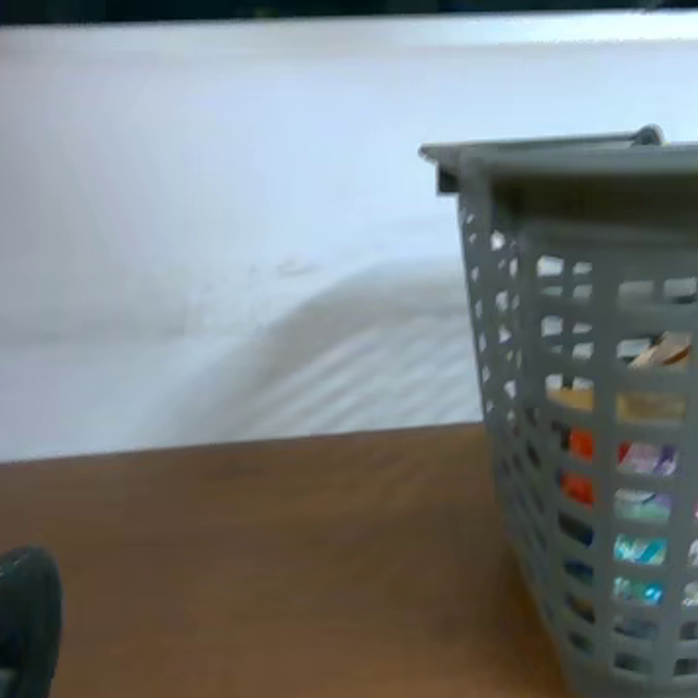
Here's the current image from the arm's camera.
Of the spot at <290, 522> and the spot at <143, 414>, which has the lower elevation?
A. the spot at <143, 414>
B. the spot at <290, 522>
B
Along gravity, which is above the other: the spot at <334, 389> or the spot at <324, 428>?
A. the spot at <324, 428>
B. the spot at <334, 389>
B
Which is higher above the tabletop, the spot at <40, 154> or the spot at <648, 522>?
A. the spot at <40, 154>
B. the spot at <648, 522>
A
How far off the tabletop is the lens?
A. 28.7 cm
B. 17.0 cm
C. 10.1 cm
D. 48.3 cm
A
